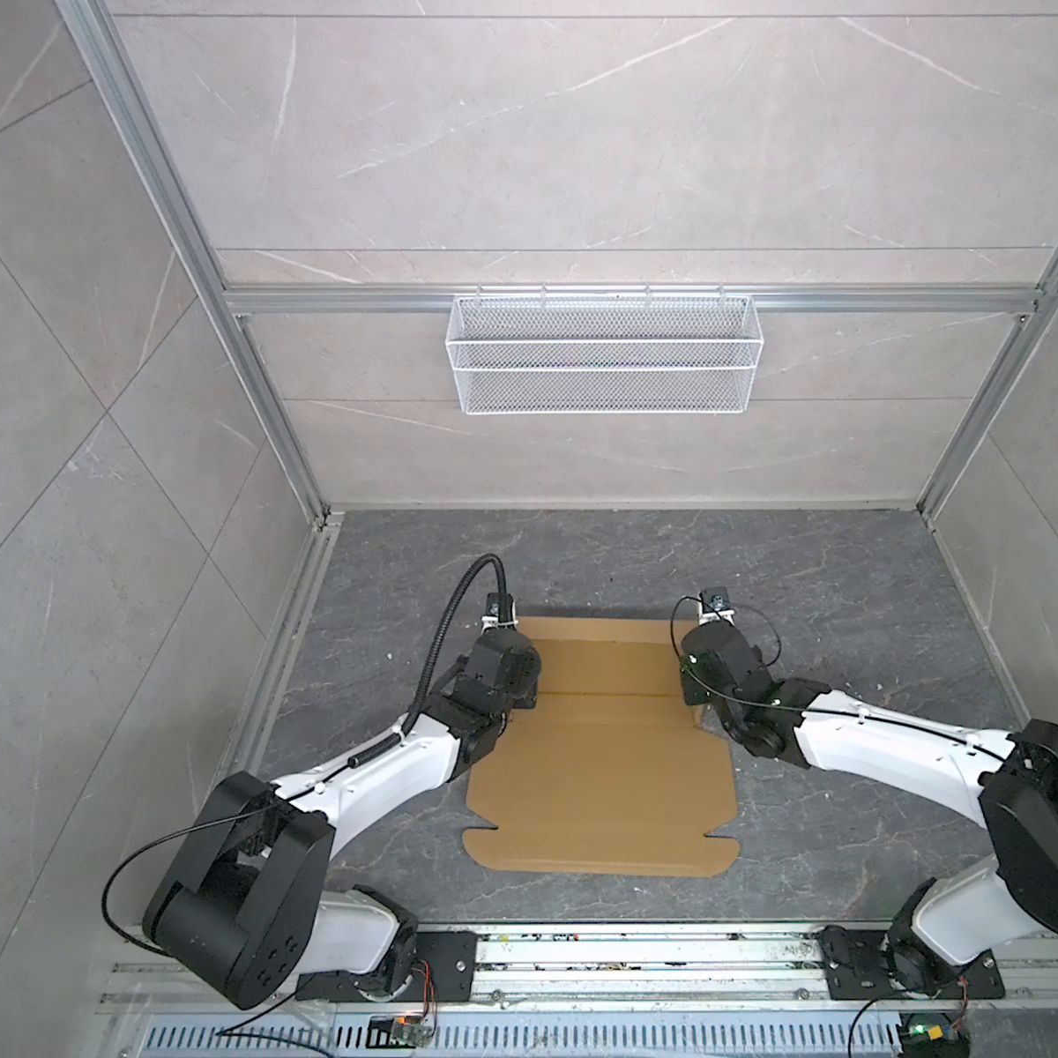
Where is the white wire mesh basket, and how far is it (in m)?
(501, 353), 0.919 m
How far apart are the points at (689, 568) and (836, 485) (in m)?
0.354
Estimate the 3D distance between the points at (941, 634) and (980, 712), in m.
0.142
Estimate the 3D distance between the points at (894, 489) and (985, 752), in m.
0.878
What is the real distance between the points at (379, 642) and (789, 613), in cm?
68.1
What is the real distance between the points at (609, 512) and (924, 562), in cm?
57.9
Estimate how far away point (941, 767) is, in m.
0.500
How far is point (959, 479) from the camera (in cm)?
119.7
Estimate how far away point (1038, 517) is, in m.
0.994
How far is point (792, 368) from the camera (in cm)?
105.0
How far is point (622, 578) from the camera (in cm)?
112.4
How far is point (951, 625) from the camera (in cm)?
106.8
